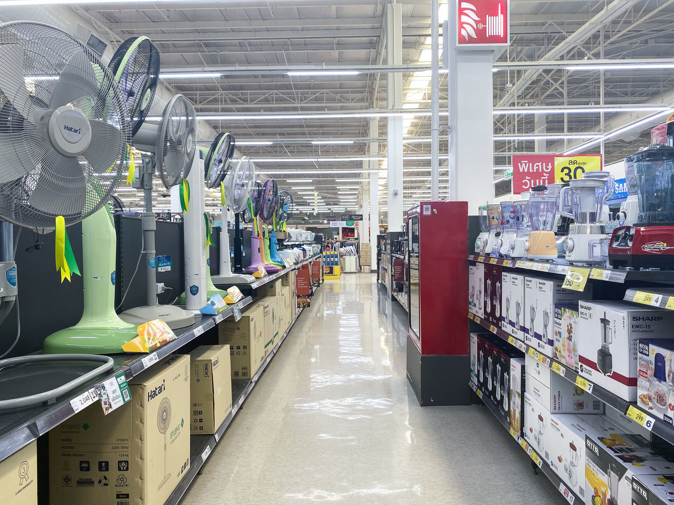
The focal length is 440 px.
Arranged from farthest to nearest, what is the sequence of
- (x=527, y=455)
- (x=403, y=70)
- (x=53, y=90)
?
(x=403, y=70)
(x=527, y=455)
(x=53, y=90)

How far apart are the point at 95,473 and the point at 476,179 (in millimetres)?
3633

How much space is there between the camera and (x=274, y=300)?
16.2ft

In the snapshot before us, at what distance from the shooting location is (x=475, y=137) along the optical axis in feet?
13.6

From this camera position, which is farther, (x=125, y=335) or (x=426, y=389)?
(x=426, y=389)

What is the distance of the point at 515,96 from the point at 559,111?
1.95 metres

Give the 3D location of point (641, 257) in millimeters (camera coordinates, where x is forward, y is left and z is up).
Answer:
(1464, -1020, -17)

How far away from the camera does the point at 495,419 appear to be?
10.8ft

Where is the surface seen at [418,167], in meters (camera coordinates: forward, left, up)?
(23.44, -4.39, 4.59)

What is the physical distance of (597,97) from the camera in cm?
1314

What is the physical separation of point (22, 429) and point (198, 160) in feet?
7.00

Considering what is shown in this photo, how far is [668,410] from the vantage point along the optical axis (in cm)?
138

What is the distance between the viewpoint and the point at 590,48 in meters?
10.5

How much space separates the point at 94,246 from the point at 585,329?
211 centimetres

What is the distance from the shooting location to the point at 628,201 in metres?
1.76

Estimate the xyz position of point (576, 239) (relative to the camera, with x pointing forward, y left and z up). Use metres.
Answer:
(1.95, -1.07, 0.06)

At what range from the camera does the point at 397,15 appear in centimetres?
897

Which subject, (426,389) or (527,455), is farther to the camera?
(426,389)

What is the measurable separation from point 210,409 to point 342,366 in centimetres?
229

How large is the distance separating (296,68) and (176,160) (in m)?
6.21

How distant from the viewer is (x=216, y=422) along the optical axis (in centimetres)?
266

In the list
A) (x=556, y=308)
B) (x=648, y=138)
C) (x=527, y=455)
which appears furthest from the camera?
(x=648, y=138)

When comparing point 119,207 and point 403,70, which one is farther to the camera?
point 403,70
